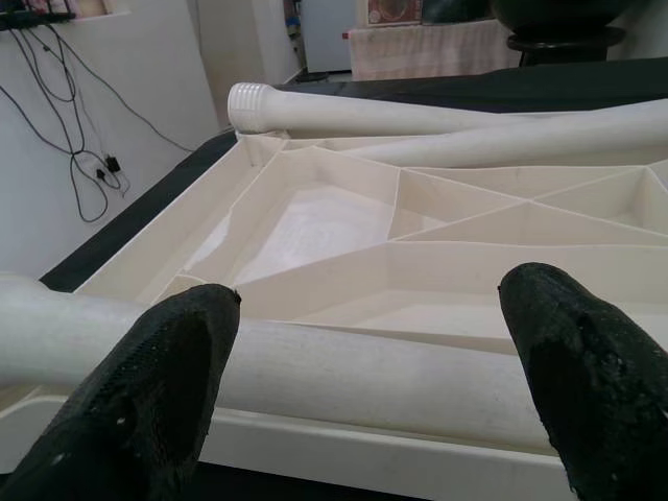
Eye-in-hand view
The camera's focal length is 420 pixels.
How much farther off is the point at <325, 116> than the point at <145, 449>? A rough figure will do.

About 340mm

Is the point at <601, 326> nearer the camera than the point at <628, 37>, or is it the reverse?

The point at <601, 326>

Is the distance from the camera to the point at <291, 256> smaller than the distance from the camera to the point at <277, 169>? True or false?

True

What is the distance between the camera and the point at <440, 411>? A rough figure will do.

About 138mm

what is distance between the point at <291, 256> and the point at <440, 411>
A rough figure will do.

About 169mm

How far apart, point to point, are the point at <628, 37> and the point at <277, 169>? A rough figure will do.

About 1150mm

